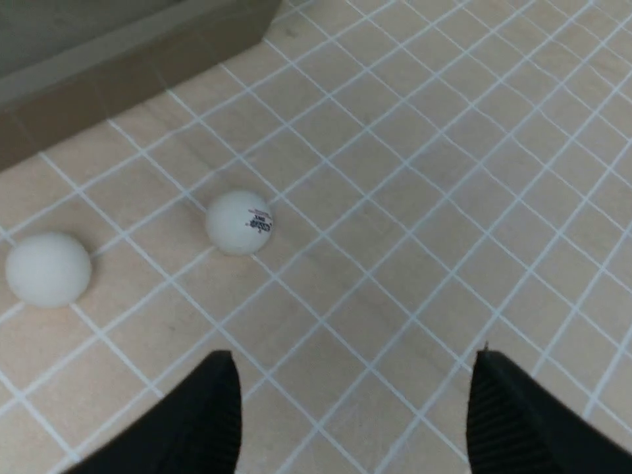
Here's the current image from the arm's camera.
- more distant of the spot at (1, 110) / the spot at (162, 312): spot at (162, 312)
- the spot at (617, 139) or the spot at (39, 216) nearer camera: spot at (39, 216)
- nearer item, the spot at (324, 248) vs the spot at (24, 266): spot at (24, 266)
- the spot at (203, 93) camera depth (inches): 16.9
- the spot at (39, 216) to the spot at (203, 93) straight line (inches): 5.6
- distance between the spot at (24, 266) and the spot at (162, 312) (inches): 2.9
- the spot at (617, 139) / the spot at (324, 248) distance (inches): 12.0
